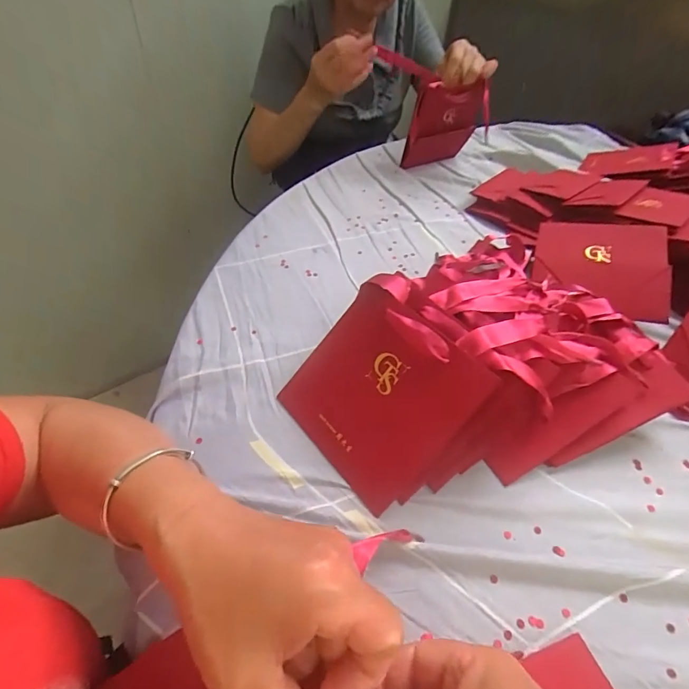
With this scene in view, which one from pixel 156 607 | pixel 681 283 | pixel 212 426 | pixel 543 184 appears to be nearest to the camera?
pixel 156 607

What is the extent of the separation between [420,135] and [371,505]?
61.2cm

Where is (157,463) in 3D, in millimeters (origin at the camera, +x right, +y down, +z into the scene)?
(-113, 72, 249)

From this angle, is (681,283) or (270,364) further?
(681,283)

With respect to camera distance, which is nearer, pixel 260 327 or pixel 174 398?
pixel 174 398

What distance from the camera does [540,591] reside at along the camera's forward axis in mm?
286

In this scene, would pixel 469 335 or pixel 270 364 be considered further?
pixel 270 364

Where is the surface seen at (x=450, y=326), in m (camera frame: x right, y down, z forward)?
(0.086, -0.015, 0.332)

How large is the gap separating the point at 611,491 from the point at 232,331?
1.238ft

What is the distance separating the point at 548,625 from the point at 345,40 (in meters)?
0.790

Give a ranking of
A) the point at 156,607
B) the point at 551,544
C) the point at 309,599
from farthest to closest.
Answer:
the point at 551,544 → the point at 156,607 → the point at 309,599

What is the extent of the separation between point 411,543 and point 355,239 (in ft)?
1.321

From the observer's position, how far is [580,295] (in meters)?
0.424

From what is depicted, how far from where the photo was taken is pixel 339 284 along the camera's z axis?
19.78 inches

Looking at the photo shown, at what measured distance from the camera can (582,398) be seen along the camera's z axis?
0.351m

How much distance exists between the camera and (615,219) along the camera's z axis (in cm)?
54.2

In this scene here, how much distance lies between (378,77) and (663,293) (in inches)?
29.09

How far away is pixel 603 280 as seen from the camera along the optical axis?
49.5 cm

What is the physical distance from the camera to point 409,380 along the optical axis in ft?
1.058

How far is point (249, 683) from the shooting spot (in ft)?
0.530

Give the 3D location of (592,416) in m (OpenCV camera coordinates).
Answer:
(0.210, 0.061, 0.350)

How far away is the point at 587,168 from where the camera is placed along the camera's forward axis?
0.796 m

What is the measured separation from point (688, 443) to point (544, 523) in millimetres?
180
